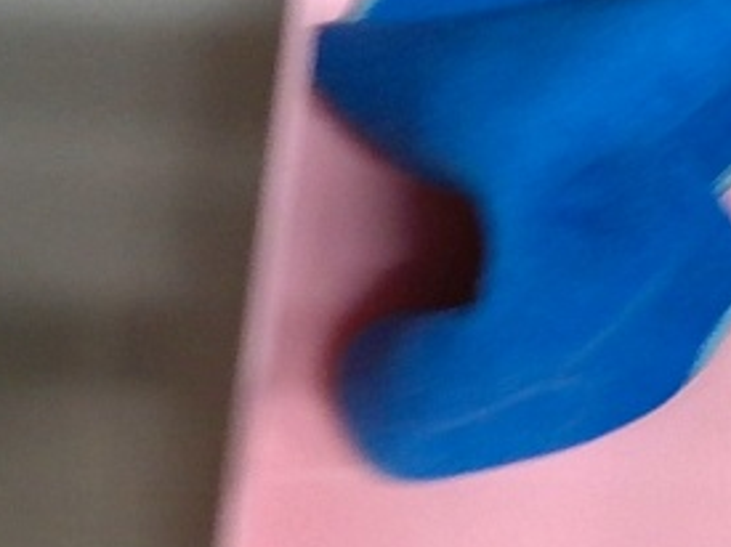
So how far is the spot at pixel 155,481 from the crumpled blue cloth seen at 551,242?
It comes to 17cm.

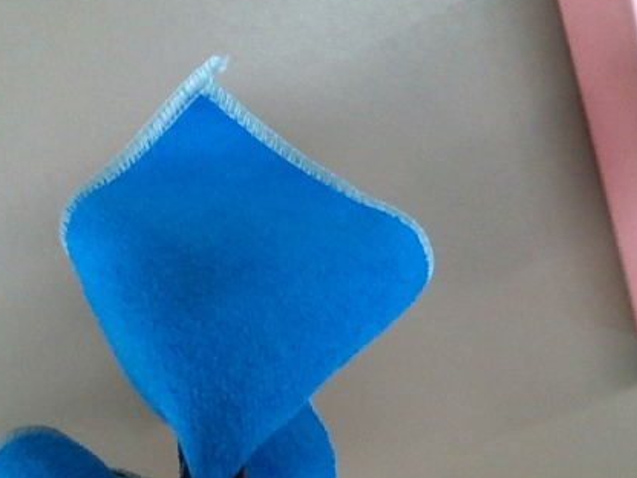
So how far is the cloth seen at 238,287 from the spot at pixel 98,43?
It comes to 30cm.

